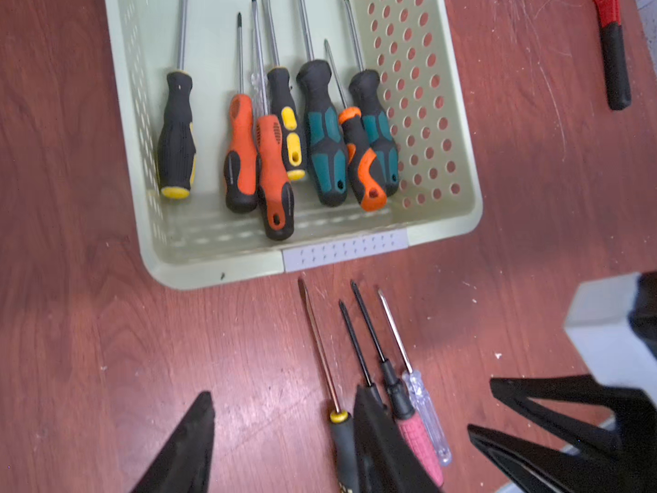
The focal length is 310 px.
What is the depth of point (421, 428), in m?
0.246
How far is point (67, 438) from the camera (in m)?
0.190
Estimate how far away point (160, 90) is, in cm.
23.1
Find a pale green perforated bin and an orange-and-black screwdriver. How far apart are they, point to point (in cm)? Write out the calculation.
Pale green perforated bin: at (202, 246), depth ≈ 22.8 cm
Orange-and-black screwdriver: at (239, 167), depth ≈ 22.1 cm
Difference across the image ≈ 6.0 cm
Depth difference = 22.8 - 22.1 = 0.7 cm
Distance = √(difference across the image² + depth difference²) = √(6.0² + 0.7²) = 6.0 cm
